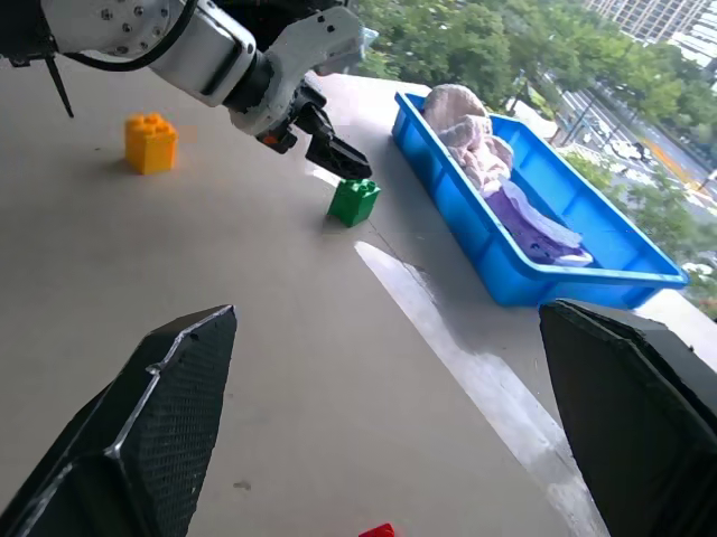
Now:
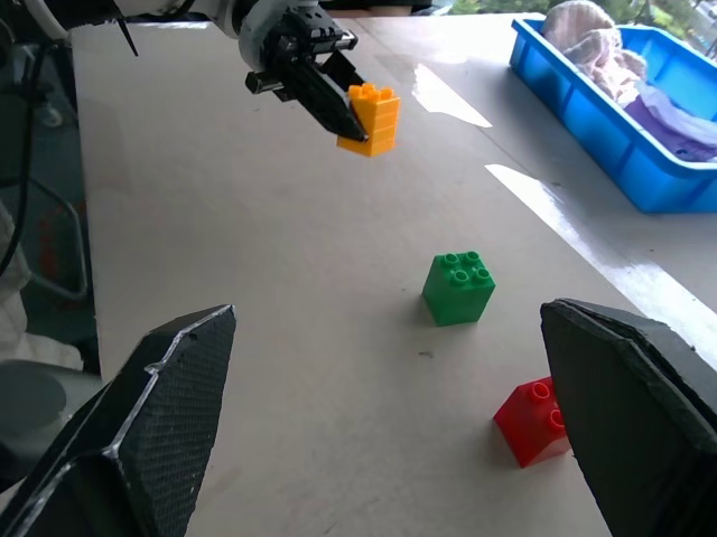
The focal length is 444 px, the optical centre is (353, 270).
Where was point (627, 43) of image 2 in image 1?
[498, 130]
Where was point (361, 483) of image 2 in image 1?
out of view
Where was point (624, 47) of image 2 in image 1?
[494, 134]
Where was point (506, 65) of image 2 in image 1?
[388, 133]
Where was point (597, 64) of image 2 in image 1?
[469, 148]
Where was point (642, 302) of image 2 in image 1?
[490, 407]
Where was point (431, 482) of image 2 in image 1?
out of view
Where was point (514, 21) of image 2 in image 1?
[397, 94]
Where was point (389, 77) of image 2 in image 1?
hidden
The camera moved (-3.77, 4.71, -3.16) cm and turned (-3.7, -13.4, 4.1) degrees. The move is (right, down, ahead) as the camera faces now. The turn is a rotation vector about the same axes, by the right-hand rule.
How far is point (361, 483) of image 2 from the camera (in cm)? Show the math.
Match in image 1: out of view, so can't triangulate
Depth by eye ≈ 21.6 cm
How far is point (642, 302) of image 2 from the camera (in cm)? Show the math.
Match in image 1: (490, 407)
Lens distortion: small
Corrected for the turn = (490, 407) rotated by (3.7, 13.4, -4.1) degrees = (621, 374)
Parallax in y = 374 - 302 = 72 px
Pixels from centre = 374 - 270 = 104 px
Depth = (focal length · move down - pixels from centre · move ahead) / parallax = (444 · 4.71 - 104 · (-3.16)) / 72 = (2091.24 - (-328.64)) / 72 = 2419.88 / 72 = 33.6 cm
